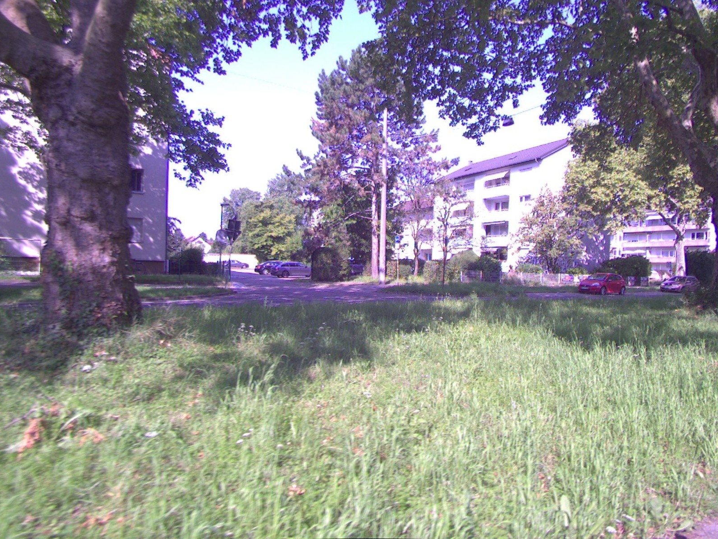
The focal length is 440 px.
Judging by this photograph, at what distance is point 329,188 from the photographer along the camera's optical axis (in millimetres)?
32001

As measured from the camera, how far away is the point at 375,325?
6.84 m

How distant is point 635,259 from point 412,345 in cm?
4871

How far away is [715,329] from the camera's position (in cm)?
798

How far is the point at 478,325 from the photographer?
23.3ft

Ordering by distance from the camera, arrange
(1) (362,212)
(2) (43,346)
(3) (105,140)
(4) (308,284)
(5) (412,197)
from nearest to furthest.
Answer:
(2) (43,346)
(3) (105,140)
(4) (308,284)
(5) (412,197)
(1) (362,212)

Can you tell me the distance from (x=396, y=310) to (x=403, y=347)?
3100 mm

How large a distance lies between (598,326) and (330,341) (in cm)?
490

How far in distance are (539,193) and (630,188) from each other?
695cm

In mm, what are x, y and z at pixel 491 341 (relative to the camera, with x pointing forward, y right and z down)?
(6165, 1870, 976)

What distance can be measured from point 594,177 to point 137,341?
40.2m

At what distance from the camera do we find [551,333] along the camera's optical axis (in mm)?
5969

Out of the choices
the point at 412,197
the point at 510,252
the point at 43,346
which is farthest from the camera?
the point at 510,252

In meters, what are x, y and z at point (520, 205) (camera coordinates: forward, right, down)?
(47.42, 17.50, -6.68)

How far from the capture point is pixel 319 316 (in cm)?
792

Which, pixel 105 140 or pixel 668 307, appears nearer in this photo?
pixel 105 140

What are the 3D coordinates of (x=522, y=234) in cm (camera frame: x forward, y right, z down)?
(4030, 1506, -308)

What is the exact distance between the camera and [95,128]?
4.40m

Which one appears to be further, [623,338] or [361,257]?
[361,257]

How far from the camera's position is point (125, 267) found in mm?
4967

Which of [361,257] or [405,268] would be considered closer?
[405,268]

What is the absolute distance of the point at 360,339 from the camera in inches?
235

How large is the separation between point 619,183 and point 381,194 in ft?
69.4
